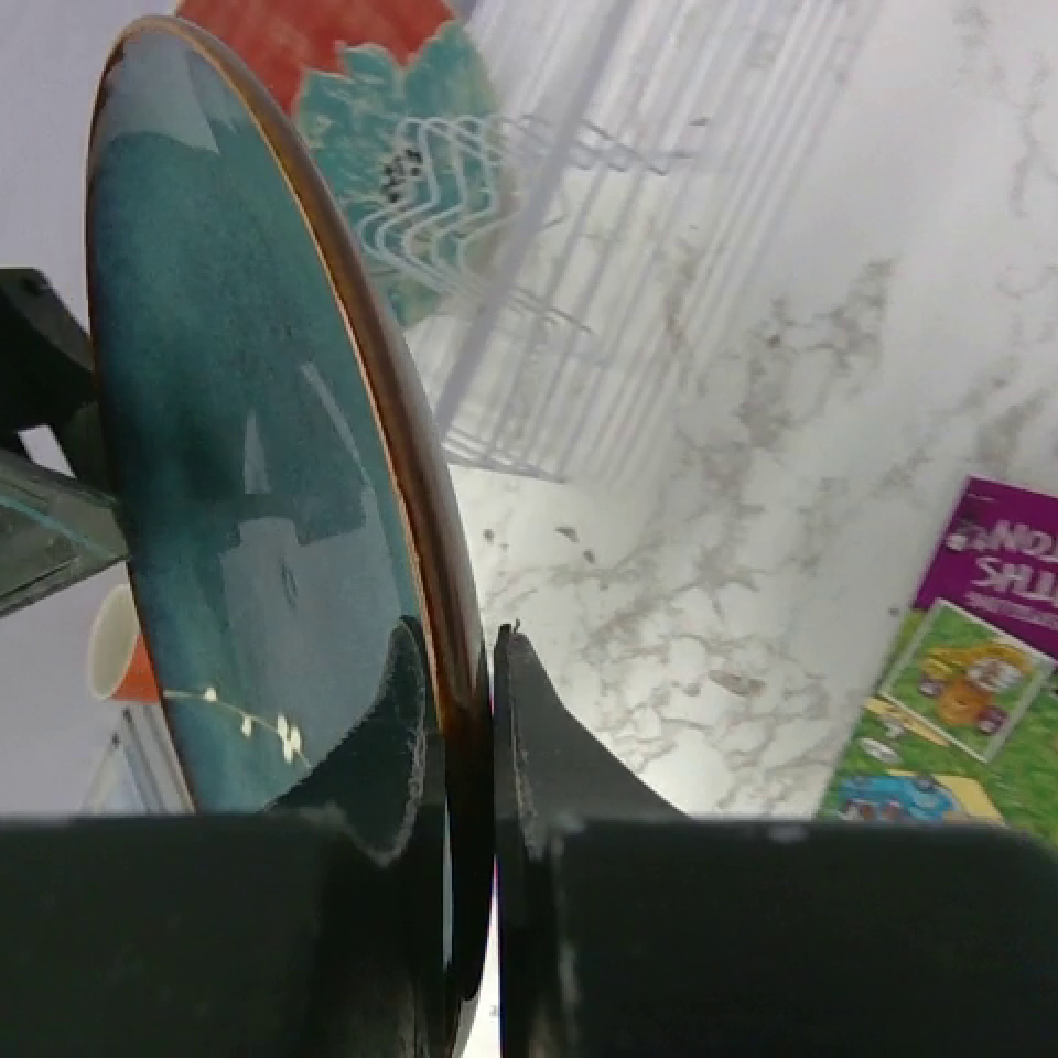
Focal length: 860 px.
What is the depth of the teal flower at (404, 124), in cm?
49.0
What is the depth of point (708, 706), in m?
0.370
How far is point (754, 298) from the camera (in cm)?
40.2
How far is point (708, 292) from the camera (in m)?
0.424
